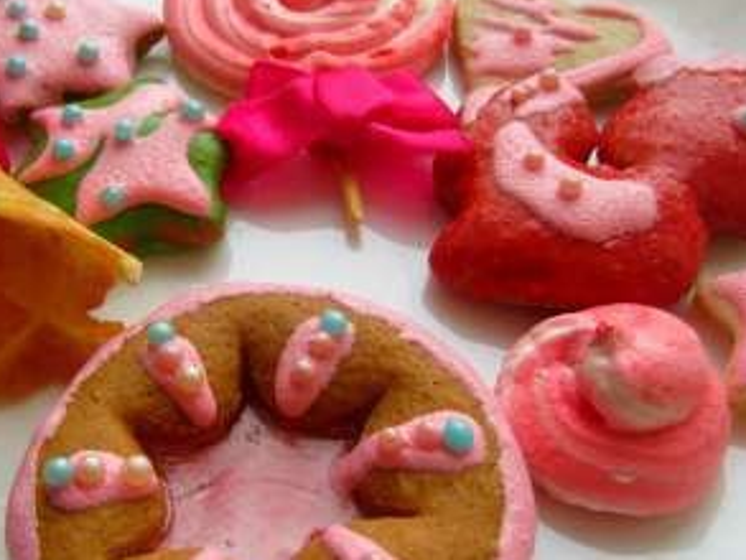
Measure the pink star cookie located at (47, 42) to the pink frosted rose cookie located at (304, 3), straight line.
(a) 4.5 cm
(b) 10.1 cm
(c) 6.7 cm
c
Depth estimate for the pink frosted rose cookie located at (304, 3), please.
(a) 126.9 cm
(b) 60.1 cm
b
